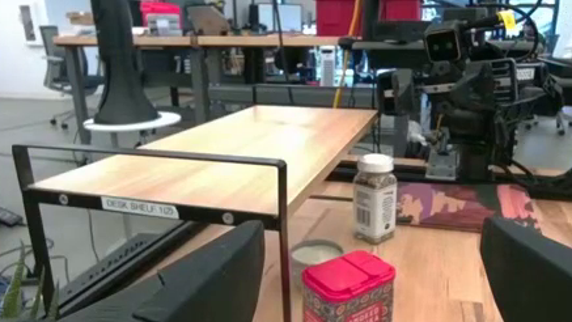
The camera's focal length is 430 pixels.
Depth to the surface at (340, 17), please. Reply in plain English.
The distance from the camera to the surface at (340, 17) is 2.16 metres.

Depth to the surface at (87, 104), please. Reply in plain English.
The distance from the camera to the surface at (87, 104) is 3.65 metres.

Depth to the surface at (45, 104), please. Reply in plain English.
The distance from the camera to the surface at (45, 104) is 5.39 metres.

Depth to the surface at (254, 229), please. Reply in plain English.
The distance from the camera to the surface at (254, 229) is 0.10 metres.

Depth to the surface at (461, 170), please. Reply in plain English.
The distance from the camera to the surface at (461, 170) is 0.70 metres.

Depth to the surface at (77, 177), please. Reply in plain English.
The distance from the camera to the surface at (77, 177) is 0.35 metres.

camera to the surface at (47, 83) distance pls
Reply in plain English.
The surface at (47, 83) appears at a camera distance of 5.05 metres.

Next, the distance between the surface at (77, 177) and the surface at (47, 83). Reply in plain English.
The direct distance between the surface at (77, 177) and the surface at (47, 83) works out to 5.38 metres.

